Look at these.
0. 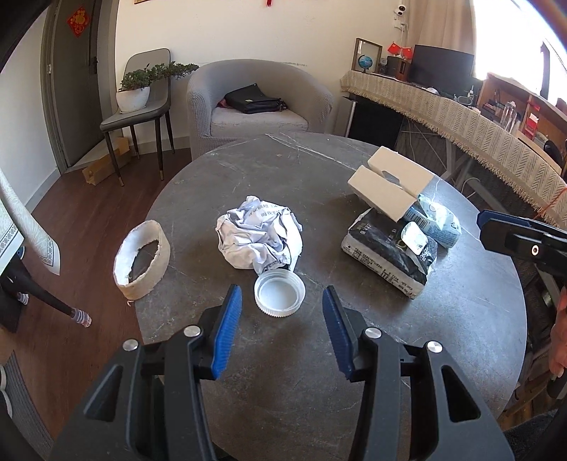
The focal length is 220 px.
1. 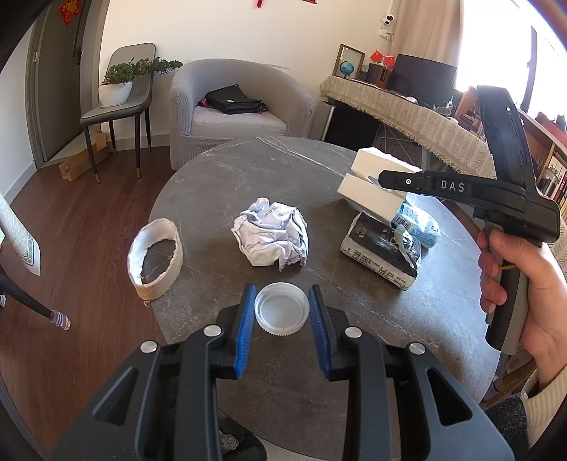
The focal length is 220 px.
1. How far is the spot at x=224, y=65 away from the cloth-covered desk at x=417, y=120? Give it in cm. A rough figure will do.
about 117 centimetres
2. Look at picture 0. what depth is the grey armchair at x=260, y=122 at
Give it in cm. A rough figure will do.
about 92 centimetres
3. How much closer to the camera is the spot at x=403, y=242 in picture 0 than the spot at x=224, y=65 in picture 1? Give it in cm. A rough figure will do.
89 centimetres
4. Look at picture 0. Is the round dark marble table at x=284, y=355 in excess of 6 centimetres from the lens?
yes
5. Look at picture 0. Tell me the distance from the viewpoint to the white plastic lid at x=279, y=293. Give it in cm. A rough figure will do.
about 13 centimetres
